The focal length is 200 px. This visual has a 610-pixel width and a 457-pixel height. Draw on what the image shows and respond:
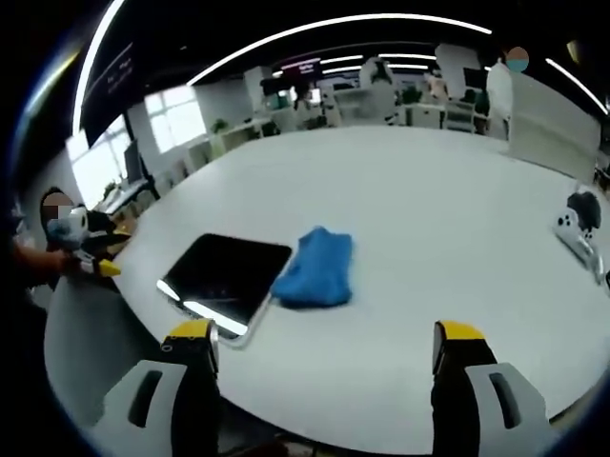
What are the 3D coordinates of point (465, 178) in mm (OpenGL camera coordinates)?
(370, 132, -380)

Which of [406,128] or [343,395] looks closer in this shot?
[343,395]

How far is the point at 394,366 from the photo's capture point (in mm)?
144

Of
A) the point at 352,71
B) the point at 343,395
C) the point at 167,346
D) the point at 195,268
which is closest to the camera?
the point at 167,346

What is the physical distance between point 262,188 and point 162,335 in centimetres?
41.6

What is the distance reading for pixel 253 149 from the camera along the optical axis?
102.6 centimetres

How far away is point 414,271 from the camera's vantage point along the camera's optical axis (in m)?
0.22

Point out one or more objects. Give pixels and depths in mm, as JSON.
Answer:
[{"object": "crumpled blue cloth", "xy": [317, 267], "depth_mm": 232}]

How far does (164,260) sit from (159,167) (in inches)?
184.89

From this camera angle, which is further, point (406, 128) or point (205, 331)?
point (406, 128)

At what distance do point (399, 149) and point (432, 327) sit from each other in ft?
1.96

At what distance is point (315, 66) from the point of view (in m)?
2.21

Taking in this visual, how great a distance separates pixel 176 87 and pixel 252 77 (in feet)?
8.16

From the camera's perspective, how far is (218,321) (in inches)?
8.26

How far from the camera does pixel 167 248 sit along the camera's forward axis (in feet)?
1.25

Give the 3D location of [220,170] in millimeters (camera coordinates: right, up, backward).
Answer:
(-420, 273, -797)

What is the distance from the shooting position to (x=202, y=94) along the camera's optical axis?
12.740 ft

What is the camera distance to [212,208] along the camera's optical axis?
1.582 ft
